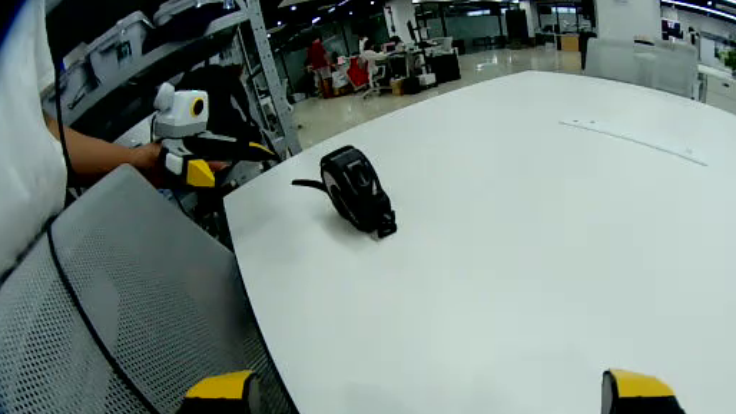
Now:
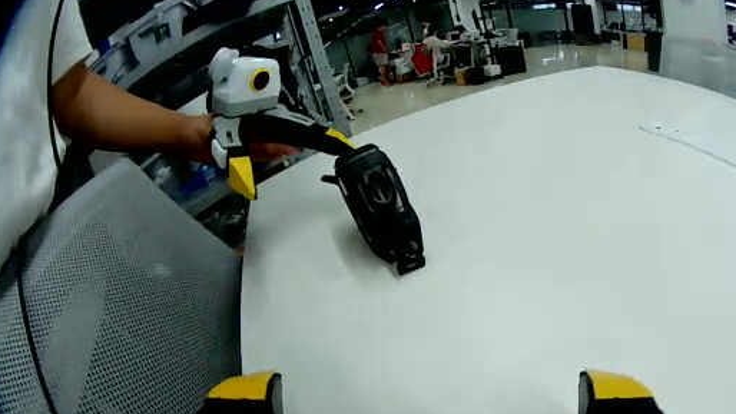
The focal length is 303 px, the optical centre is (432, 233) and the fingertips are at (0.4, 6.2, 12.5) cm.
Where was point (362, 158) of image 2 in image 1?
[344, 156]
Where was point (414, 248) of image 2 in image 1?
[387, 219]
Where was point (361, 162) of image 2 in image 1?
[344, 159]
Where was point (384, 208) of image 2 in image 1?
[365, 190]
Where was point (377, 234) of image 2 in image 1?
[359, 211]
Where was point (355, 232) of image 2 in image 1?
[335, 217]
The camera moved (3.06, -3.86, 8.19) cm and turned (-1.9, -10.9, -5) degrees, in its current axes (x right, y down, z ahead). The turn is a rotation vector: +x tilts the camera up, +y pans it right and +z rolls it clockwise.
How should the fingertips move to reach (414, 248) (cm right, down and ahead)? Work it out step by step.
Same point in image 1: (387, 219)
Lens distortion: small
With the camera's turn undone = (387, 219) rotated by (1.9, 10.9, 5) degrees = (447, 208)
Shift in y = 208 − 248 = -40 px
Pixels from centre = 208 − 233 = -25 px
Depth = (focal length × move down − pixels from centre × move ahead) ÷ shift = (303 × (-3.86) − (-25) × 8.19) ÷ (-40) = (-1169.58 − (-204.75)) ÷ (-40) = -964.83 ÷ (-40) = 24.1 cm
Right of the camera = (x − centre x) × depth ÷ focal length = (414 − 432) × 24.1 ÷ 303 = -1.4 cm
Down from the camera = (y − centre y) × depth ÷ focal length = (248 − 233) × 24.1 ÷ 303 = 1.2 cm
From the fingertips = (right, down, depth) − fingertips = (-1.4, 1.2, 24.1) − (0.4, 6.2, 12.5) = (-1.8, -5.0, 11.6) cm
Between the fingers? no
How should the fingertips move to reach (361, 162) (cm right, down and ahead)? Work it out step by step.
Same point in image 1: (344, 159)
Lens distortion: small
With the camera's turn undone = (344, 159) rotated by (1.9, 10.9, 5) degrees = (410, 146)
Shift in x = 410 − 361 = 49 px
Pixels from centre = 410 − 432 = -22 px
Depth = (focal length × move right − pixels from centre × move ahead) ÷ shift = (303 × 3.06 − (-22) × 8.19) ÷ 49 = (927.18 − (-180.18)) ÷ 49 = 1107.36 ÷ 49 = 22.6 cm
Right of the camera ≈ -5.5 cm
Down from the camera ≈ -5.6 cm
From the fingertips = (right, down, depth) − fingertips = (-5.5, -5.6, 22.6) − (0.4, 6.2, 12.5) = (-5.9, -11.8, 10.1) cm
Between the fingers? no
